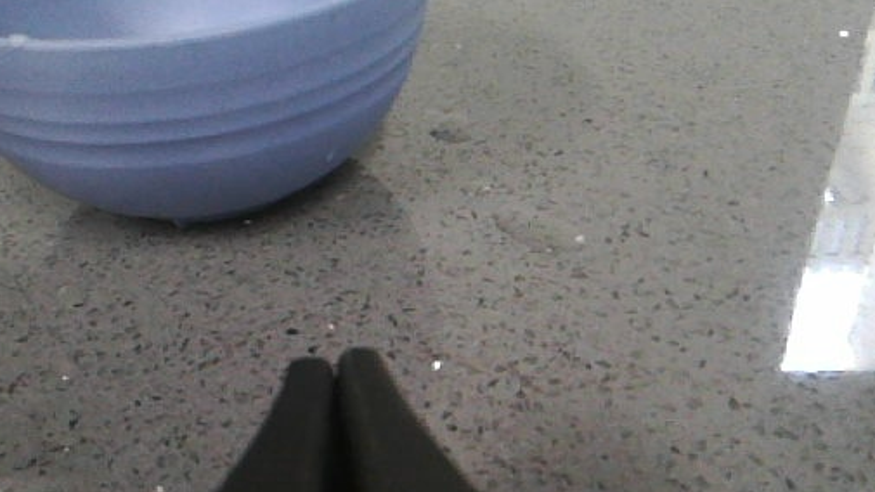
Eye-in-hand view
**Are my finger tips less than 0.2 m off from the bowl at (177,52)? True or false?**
True

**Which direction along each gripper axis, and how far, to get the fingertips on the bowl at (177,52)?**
0.034 m to the left, 0.035 m up, 0.079 m forward

